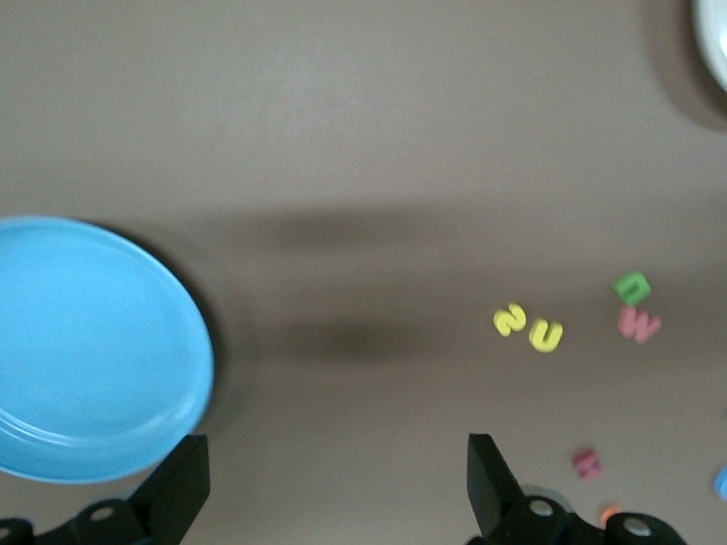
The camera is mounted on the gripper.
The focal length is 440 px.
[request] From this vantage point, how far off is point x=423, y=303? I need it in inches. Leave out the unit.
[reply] 13.7
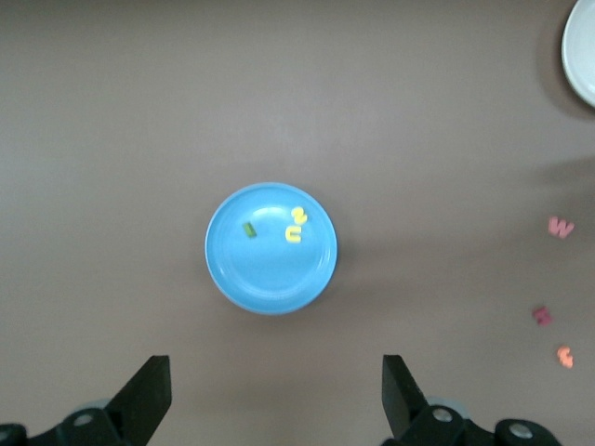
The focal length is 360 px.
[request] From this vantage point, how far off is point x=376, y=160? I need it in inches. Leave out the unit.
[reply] 21.3
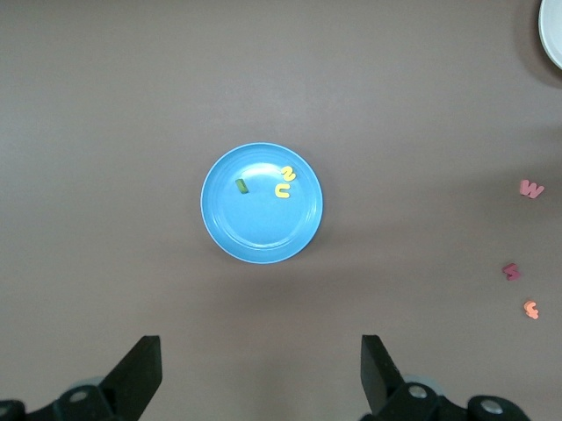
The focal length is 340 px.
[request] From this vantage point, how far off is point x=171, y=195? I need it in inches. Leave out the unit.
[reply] 22.6
